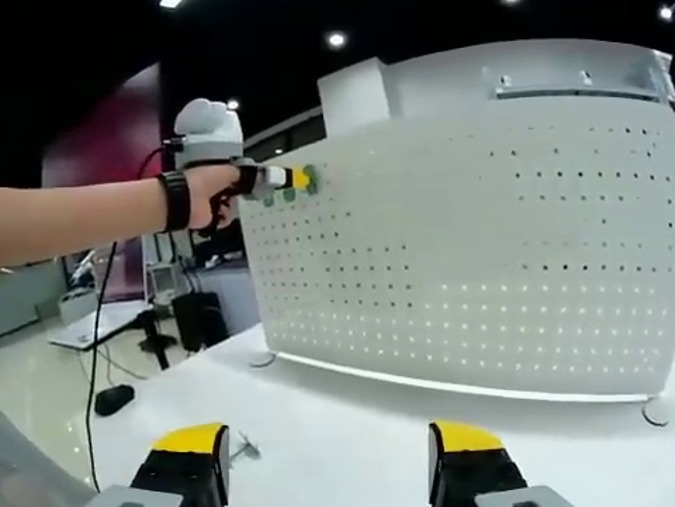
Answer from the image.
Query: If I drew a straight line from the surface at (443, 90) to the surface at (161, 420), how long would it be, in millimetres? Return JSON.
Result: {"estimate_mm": 3084}
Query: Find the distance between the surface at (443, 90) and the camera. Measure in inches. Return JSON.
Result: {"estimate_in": 96.2}
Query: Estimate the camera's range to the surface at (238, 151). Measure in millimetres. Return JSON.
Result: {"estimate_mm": 305}
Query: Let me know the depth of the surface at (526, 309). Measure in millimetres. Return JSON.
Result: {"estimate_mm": 298}
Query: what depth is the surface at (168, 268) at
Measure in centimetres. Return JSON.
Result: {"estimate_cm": 455.0}
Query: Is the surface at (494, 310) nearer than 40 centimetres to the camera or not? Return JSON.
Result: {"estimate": true}
